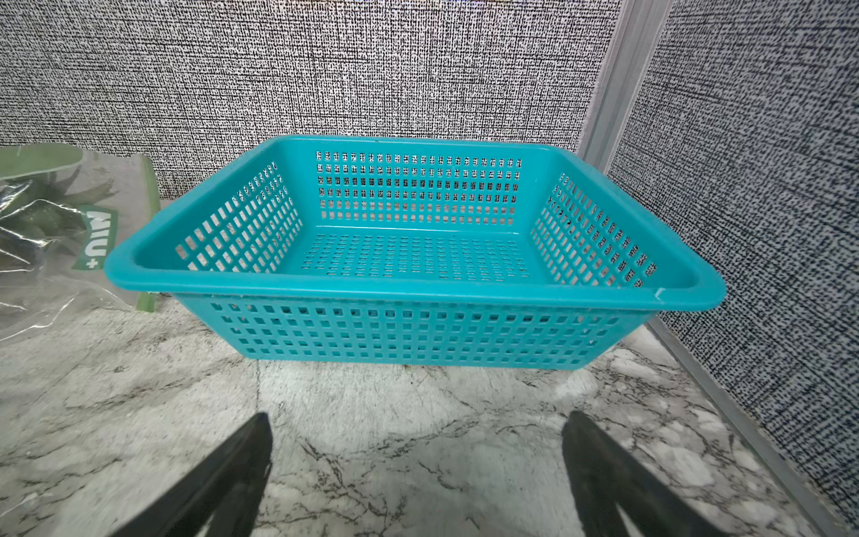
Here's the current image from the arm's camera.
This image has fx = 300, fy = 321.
Measured left/right from the fingertips, the green zip strip sits 25.5 cm to the left.
The forward offset of the green zip strip from the gripper's fingertips along the tool axis is 16.5 cm.
